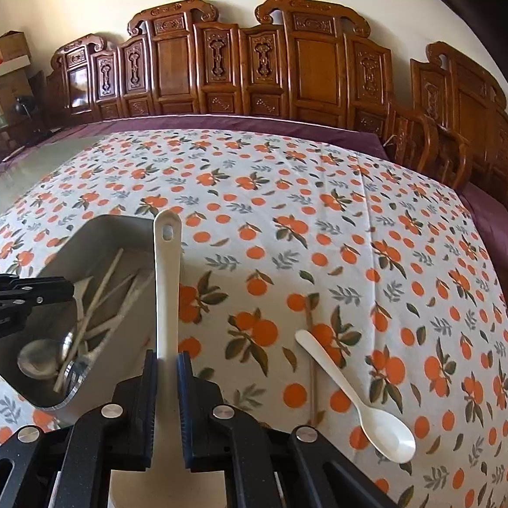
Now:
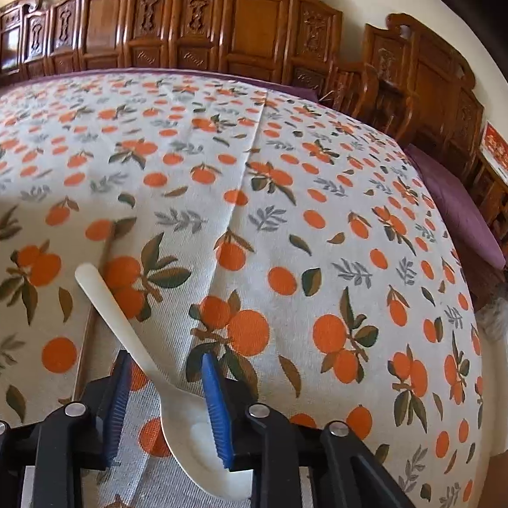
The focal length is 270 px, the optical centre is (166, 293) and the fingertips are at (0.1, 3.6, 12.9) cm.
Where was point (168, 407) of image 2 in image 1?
[366, 418]
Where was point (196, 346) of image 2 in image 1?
[372, 381]
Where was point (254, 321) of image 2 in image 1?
[397, 363]
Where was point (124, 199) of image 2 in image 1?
[304, 276]
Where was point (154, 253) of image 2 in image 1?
[337, 321]
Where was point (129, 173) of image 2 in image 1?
[298, 252]
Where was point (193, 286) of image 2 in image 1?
[365, 344]
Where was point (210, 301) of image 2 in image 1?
[376, 353]
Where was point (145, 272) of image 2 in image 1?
[336, 335]
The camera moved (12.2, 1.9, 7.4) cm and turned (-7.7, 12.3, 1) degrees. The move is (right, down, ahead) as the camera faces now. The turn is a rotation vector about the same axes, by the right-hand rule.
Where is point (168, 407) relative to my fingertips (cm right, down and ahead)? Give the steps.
Match in image 1: (366, 418)
Lens distortion: too large to triangulate
Depth: about 12.4 cm
Right of the camera: about 0.1 cm
Down from the camera: about 5.6 cm
Offset = (right, down, depth) - fingertips = (0.1, 5.6, 12.4) - (0.1, 3.6, 12.9) = (0.0, 2.0, -0.5) cm
Between the fingers? maybe
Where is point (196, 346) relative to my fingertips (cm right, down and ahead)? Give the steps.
Match in image 1: (372, 381)
Lens distortion: too large to triangulate
Depth: about 14.2 cm
Right of the camera = (x - centre x) * depth / focal length = (196 - 166) * 14.2 / 270 = 1.6 cm
Down from the camera = (y - centre y) * depth / focal length = (346 - 293) * 14.2 / 270 = 2.8 cm
Offset = (right, down, depth) - fingertips = (1.6, 2.8, 14.2) - (0.1, 3.6, 12.9) = (1.5, -0.8, 1.3) cm
Between the fingers? maybe
